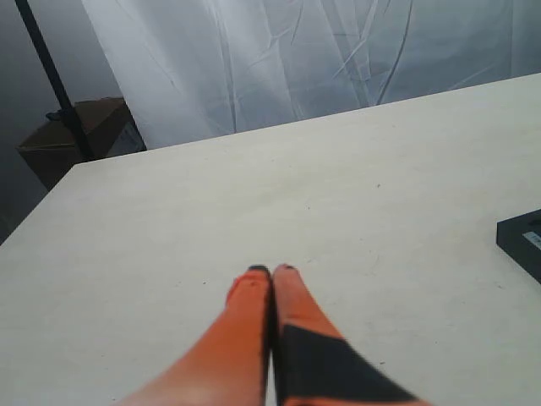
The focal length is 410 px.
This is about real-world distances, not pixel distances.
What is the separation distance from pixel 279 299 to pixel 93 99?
1.07 metres

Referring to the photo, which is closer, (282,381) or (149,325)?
(282,381)

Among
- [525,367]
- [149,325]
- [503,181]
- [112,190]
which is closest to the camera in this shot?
[525,367]

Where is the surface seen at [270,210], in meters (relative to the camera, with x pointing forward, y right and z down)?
(0.492, 0.002, 0.031)

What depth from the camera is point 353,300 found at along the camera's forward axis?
1.144 ft

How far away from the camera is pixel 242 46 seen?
782mm

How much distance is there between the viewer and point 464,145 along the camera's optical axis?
51.8 centimetres

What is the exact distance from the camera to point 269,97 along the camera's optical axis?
831 mm

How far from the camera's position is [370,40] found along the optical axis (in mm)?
770

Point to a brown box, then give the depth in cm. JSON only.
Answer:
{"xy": [69, 141], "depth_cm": 87.7}

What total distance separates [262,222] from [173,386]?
41.2cm

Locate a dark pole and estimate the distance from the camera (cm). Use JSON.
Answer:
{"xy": [50, 73], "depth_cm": 78.2}

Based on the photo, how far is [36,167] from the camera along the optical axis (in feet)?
3.04

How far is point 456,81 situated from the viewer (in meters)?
0.80

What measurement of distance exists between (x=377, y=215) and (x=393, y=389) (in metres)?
0.39

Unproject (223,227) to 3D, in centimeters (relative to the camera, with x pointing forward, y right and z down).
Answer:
(48.2, -5.3, 5.1)

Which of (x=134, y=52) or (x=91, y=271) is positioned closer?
(x=91, y=271)

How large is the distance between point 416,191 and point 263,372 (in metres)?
0.42

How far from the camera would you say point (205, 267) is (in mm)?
428
